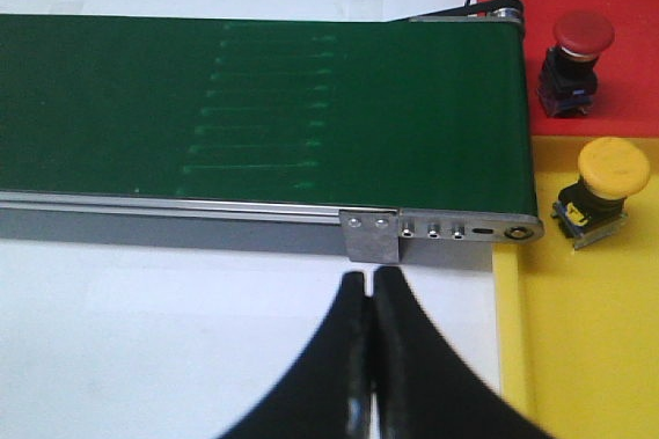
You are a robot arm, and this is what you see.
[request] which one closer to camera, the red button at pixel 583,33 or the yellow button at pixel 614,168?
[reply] Between the red button at pixel 583,33 and the yellow button at pixel 614,168, the lens is nearest to the yellow button.
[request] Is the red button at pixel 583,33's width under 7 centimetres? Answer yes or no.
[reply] Yes.
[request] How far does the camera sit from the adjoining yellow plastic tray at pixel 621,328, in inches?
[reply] From the lens, the adjoining yellow plastic tray at pixel 621,328 is about 13.5 inches away.
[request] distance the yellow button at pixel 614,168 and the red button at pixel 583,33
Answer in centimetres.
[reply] A straight line from the yellow button at pixel 614,168 to the red button at pixel 583,33 would be 10.4 centimetres long.
